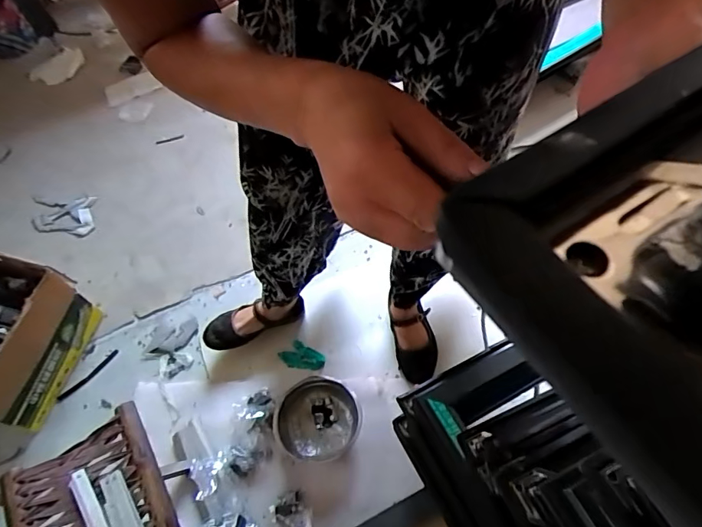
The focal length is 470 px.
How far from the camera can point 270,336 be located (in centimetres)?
117.9

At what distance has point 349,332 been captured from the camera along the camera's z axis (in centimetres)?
118.5

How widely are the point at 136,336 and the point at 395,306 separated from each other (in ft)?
2.157

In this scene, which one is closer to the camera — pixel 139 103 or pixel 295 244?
pixel 295 244

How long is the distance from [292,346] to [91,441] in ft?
1.560

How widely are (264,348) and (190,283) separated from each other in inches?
11.35

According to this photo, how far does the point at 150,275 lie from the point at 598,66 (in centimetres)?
125.9

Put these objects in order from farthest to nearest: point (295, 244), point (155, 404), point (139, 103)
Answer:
point (139, 103) → point (155, 404) → point (295, 244)

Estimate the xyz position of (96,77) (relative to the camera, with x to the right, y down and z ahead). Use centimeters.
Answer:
(-91.8, -67.1, 168.2)

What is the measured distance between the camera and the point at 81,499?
0.737 m

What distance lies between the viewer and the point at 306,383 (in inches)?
42.43

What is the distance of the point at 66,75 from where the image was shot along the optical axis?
1.717 metres

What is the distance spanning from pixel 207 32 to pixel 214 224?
1036 mm

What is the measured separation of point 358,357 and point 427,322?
0.190 m

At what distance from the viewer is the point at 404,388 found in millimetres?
1095

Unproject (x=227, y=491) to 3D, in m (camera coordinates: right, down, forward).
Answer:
(-0.250, 0.461, 0.942)

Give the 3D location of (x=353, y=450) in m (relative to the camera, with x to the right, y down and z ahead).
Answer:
(0.006, 0.397, 0.986)

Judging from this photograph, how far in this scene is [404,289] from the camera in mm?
1008

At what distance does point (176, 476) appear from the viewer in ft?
3.259

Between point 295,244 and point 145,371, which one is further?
point 145,371

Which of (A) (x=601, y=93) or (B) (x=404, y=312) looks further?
(B) (x=404, y=312)

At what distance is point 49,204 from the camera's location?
4.648 ft

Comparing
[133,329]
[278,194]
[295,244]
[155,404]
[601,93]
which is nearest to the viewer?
[601,93]
